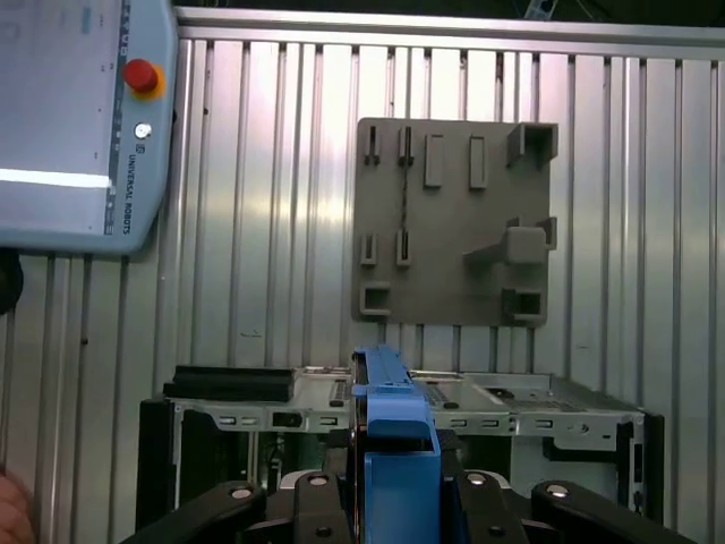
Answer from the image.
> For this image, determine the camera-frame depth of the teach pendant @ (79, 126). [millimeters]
Roughly 455 millimeters from the viewpoint.
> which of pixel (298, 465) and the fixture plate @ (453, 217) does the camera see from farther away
That's the fixture plate @ (453, 217).
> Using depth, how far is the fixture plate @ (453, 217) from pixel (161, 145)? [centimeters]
My estimate is 30.7 centimeters.
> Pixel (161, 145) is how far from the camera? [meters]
Its depth is about 0.447 meters.
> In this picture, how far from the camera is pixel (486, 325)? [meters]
0.476 meters or so.
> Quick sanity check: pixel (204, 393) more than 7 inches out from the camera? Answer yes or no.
yes
